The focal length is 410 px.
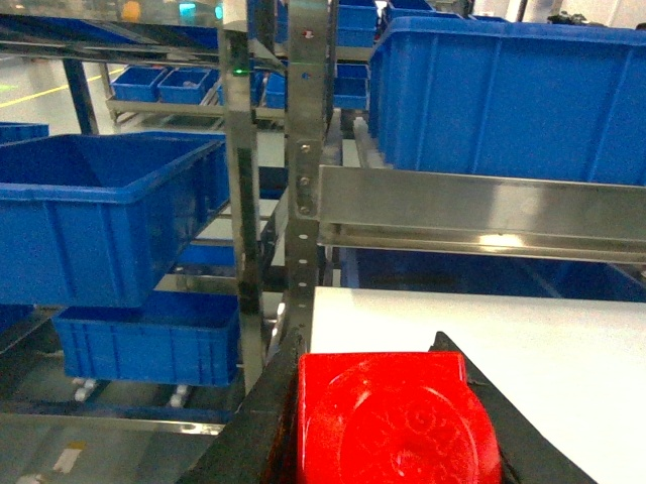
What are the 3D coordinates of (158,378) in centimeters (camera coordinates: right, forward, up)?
(-39.4, 95.3, -30.1)

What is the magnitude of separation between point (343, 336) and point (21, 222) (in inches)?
16.03

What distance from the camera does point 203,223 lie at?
83.8 centimetres

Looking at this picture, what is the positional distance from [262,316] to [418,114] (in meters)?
0.457

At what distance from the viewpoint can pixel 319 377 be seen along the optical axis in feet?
0.229

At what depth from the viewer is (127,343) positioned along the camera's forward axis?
3.025 ft

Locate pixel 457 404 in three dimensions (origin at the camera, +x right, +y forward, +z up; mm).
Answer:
(21, 64, -24)

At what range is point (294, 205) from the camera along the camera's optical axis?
0.603m

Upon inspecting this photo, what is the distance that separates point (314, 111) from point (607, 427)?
1.572 ft

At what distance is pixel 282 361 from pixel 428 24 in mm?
417

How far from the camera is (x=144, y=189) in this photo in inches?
20.16

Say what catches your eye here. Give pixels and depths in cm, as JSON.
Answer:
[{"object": "red block", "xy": [390, 425], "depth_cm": 6.3}, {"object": "white table", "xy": [483, 322], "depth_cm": 49.6}]

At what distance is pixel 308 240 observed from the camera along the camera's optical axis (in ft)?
2.120

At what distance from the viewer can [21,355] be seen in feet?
3.388

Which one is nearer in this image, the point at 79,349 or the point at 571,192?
the point at 571,192

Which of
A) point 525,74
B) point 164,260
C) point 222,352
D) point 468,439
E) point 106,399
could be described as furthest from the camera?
point 106,399

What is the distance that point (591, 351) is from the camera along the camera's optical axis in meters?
0.466

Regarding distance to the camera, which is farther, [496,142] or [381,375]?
[496,142]
